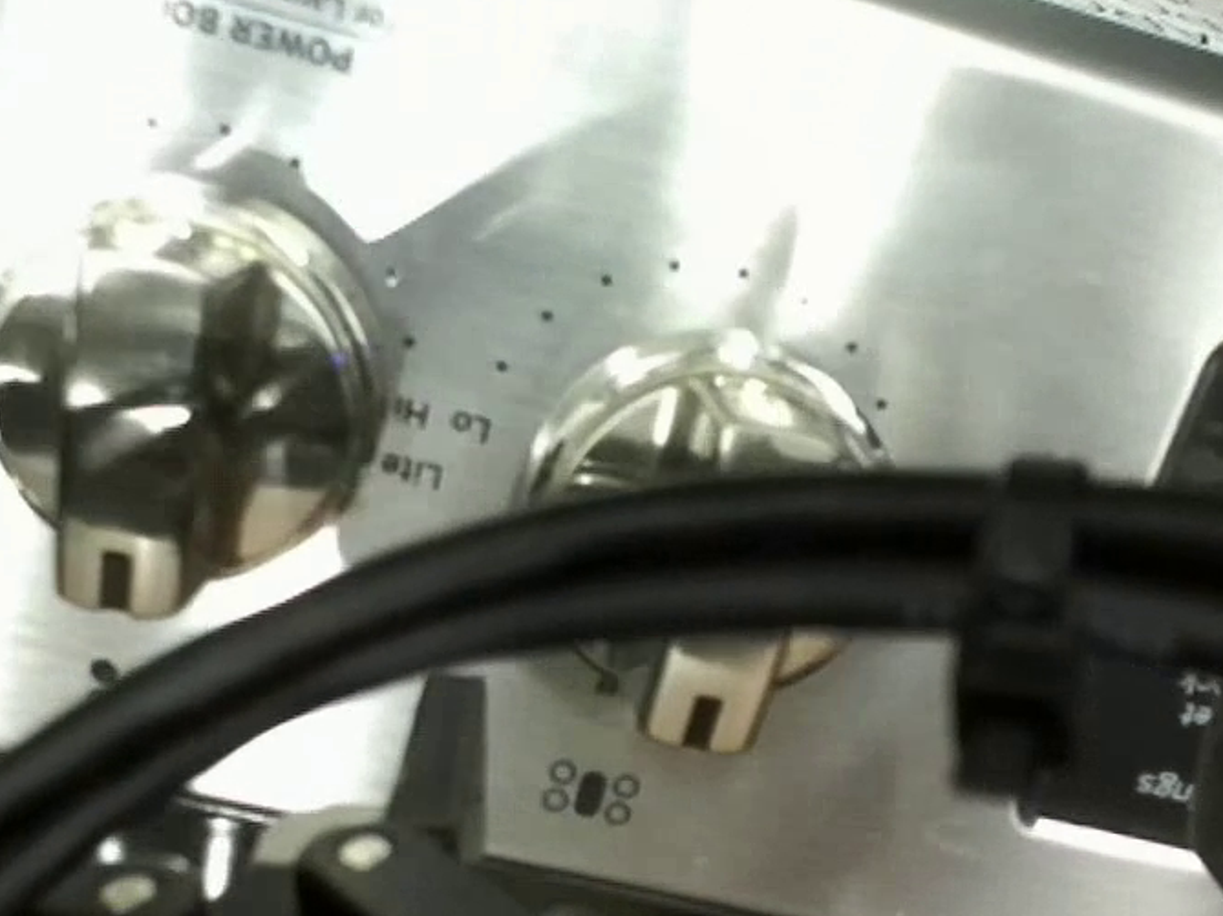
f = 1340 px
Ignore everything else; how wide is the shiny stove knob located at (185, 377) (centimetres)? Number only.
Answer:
5.0
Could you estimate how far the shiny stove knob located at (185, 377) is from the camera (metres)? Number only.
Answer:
0.155
